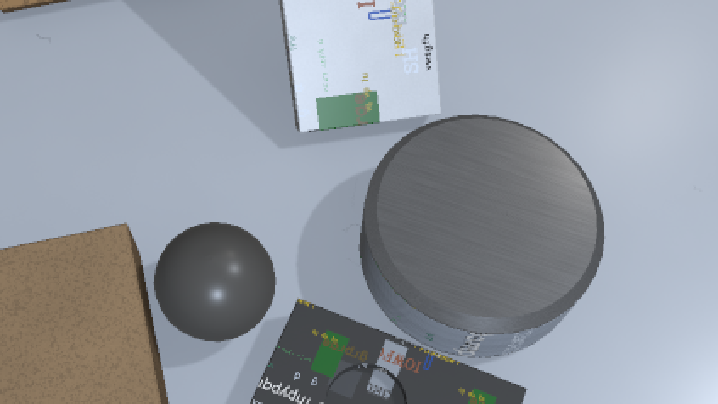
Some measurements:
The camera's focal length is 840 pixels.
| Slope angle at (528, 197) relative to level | 0 deg |
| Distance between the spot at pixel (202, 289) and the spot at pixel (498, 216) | 0.103 m |
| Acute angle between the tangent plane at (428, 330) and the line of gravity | 0 deg |
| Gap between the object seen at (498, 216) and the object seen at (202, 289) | 0.032 m |
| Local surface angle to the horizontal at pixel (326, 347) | 0 deg |
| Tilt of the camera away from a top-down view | 28 deg |
